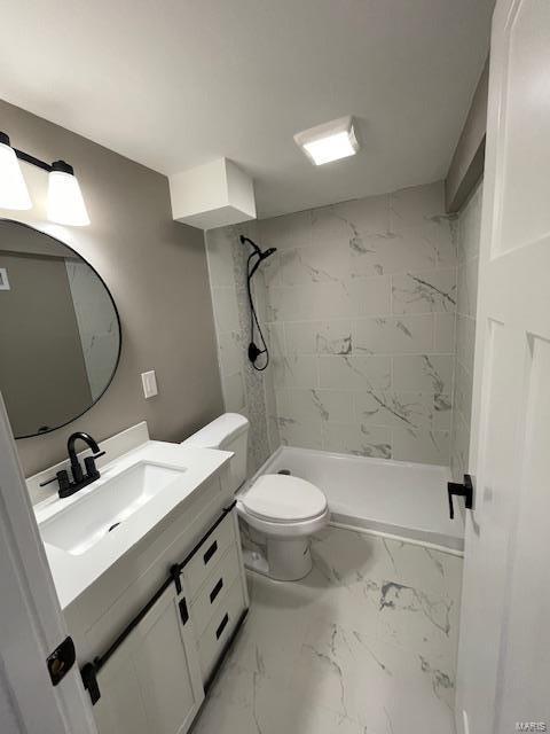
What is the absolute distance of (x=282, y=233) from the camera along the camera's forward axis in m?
2.40

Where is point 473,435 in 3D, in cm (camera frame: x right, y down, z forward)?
(55, 19, 83)

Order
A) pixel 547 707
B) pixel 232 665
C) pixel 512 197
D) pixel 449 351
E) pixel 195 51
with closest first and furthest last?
1. pixel 547 707
2. pixel 512 197
3. pixel 195 51
4. pixel 232 665
5. pixel 449 351

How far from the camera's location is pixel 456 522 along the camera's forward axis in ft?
6.03

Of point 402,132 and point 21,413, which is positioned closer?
point 21,413

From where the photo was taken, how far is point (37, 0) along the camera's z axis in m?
0.68

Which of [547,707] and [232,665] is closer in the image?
[547,707]

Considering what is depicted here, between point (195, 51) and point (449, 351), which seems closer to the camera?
point (195, 51)

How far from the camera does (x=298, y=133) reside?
4.07ft

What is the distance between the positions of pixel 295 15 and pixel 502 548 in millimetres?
1301

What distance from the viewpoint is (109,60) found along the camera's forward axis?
85 cm

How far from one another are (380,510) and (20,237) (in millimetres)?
2362

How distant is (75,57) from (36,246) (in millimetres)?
571

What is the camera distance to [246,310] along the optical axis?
7.62 ft

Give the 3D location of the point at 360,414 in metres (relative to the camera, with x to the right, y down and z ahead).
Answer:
(0.71, 0.40, 2.48)

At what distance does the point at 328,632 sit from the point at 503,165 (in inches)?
71.2

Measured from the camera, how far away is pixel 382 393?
237cm

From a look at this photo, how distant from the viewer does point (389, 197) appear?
81.8 inches

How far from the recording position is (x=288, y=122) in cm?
117

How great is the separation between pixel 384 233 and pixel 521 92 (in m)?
1.80

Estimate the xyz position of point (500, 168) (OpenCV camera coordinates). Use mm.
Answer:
(442, -390, 584)

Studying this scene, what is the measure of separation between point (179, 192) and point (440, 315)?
1828 millimetres

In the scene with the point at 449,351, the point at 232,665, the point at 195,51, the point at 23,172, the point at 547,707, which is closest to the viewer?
the point at 547,707
